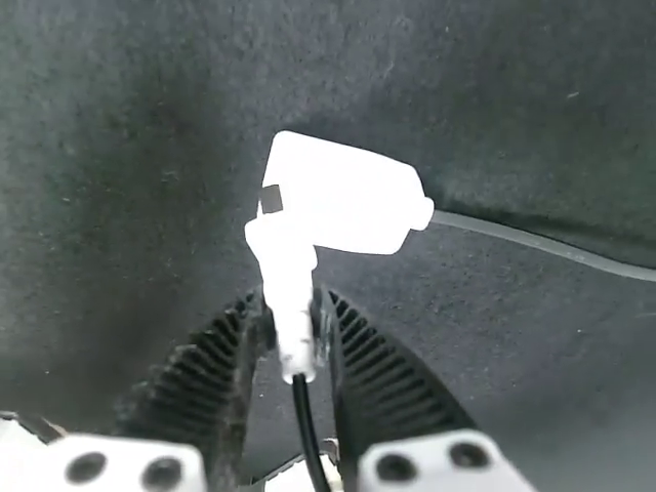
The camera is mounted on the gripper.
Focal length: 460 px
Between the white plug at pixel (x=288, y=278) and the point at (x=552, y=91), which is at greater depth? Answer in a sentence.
The point at (x=552, y=91) is deeper.
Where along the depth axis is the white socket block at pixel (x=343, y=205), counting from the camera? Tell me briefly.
Looks like 0.145 m.
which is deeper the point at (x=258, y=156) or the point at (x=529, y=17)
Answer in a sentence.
My answer is the point at (x=258, y=156).
